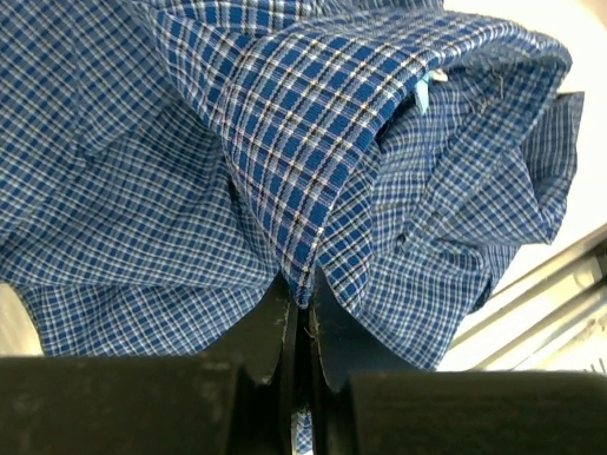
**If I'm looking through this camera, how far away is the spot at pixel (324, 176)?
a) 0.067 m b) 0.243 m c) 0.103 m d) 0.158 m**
c

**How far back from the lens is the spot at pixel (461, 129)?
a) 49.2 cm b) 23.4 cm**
b

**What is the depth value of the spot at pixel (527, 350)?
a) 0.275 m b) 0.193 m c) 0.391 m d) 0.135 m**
c

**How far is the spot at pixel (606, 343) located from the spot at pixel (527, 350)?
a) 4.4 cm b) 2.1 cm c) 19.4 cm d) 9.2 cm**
d

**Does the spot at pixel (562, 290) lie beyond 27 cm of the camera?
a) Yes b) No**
a

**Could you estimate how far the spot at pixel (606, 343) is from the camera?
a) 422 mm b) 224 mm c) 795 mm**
a

